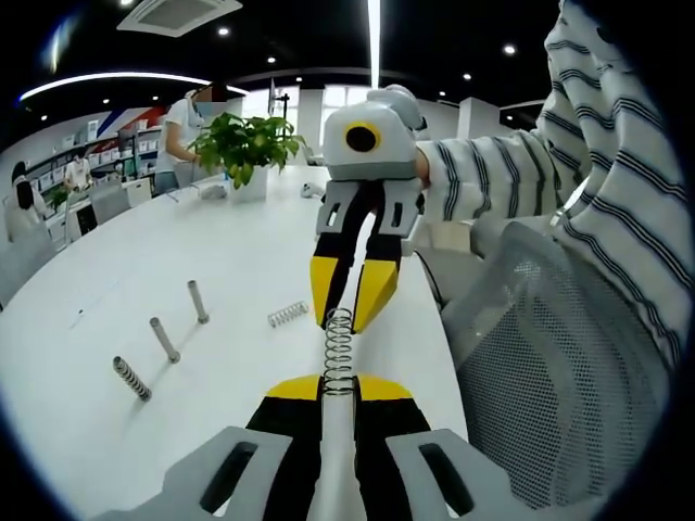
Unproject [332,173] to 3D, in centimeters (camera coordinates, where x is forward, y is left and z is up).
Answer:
(18.8, 0.8, 8.5)

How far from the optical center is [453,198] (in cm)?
24.3

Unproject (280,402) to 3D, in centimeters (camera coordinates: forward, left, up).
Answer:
(7.5, 2.3, -5.0)

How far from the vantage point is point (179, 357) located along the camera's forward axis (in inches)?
7.75

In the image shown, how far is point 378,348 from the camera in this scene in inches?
9.73

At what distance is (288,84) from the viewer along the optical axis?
4288 mm

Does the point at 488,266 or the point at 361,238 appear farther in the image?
the point at 361,238

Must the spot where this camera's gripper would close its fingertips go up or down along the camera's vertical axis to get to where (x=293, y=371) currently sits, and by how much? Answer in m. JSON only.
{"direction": "down", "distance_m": 0.043}

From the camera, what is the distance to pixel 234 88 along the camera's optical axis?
3945mm

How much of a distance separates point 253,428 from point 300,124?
6.209 meters

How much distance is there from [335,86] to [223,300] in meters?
6.204

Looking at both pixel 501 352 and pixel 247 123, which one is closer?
pixel 501 352

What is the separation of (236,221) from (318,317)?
0.524 meters

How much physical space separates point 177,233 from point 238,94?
6.270m

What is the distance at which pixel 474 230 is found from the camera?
1.137 meters

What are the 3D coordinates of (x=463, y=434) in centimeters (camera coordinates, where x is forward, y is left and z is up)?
(15.3, -11.3, -15.4)

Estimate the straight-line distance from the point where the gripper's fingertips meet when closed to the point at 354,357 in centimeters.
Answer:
12.5

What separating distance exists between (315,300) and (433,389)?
16.1cm

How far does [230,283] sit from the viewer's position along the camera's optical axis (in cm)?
32.6

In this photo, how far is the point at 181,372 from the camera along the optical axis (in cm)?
18.2

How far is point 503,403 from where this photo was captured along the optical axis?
165mm

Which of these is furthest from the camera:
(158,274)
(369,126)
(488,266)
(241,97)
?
(241,97)

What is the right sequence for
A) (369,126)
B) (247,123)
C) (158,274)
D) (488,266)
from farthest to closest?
(247,123) > (158,274) > (488,266) > (369,126)

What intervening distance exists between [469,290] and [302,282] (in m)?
0.244

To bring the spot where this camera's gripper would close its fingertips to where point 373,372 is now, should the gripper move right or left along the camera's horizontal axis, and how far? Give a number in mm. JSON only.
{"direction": "right", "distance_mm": 28}

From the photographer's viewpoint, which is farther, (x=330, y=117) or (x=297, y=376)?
(x=297, y=376)

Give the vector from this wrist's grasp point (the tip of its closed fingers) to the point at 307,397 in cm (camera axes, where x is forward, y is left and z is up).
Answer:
(-3.6, 1.7, 0.8)
